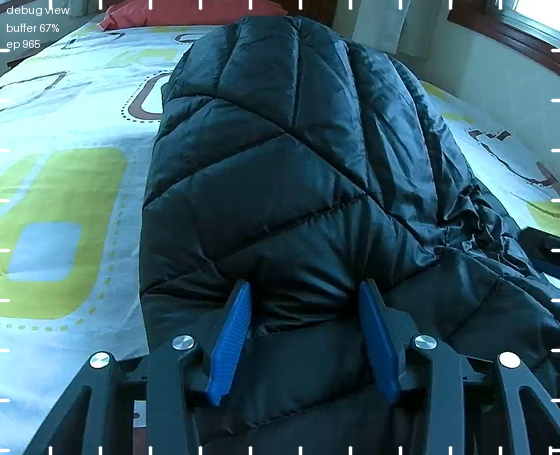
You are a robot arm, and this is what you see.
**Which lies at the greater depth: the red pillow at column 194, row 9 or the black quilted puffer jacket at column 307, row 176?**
My answer is the red pillow.

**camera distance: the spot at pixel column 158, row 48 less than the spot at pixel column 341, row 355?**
No

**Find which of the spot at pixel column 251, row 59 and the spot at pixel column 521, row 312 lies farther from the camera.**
The spot at pixel column 251, row 59 is further.

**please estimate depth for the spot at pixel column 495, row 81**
60.9 centimetres.

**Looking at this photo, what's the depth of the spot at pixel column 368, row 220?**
12.7 centimetres, roughly.

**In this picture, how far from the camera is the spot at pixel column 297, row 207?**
It's 12.6 centimetres away.

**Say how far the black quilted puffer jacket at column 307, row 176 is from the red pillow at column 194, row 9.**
I get 128.7 centimetres.

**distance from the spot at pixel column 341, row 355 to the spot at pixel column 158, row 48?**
approx 78.6 centimetres

